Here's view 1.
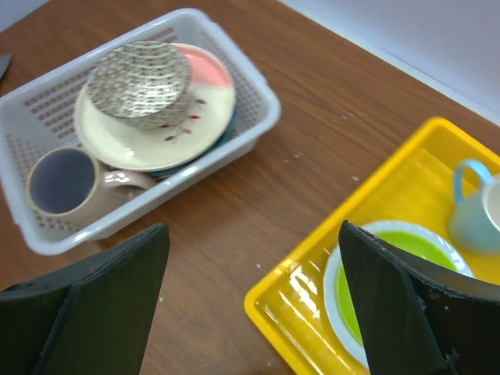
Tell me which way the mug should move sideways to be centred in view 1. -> right
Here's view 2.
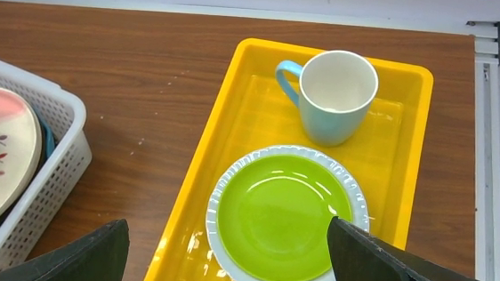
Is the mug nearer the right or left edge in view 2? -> right
